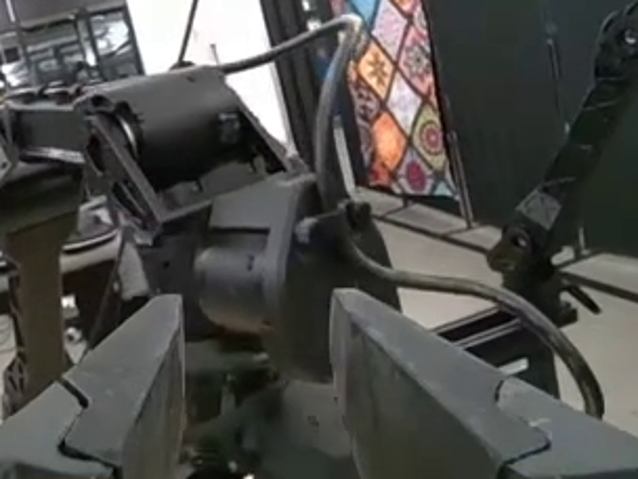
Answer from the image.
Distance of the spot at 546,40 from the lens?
Close to 312.8 cm.
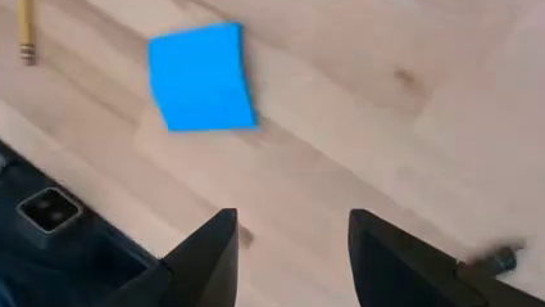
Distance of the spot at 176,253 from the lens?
Close to 7.7 cm.
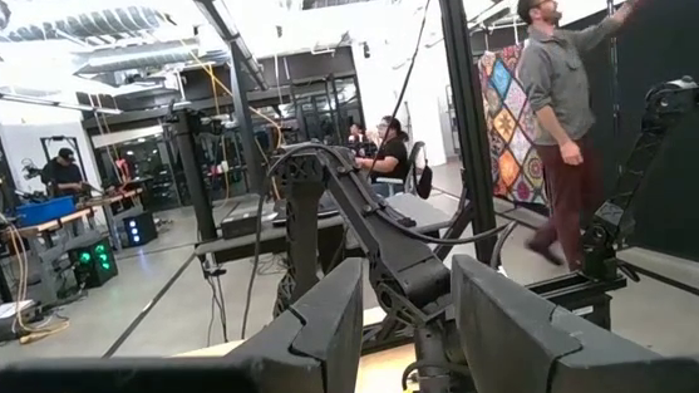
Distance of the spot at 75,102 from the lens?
Close to 513.0 cm.
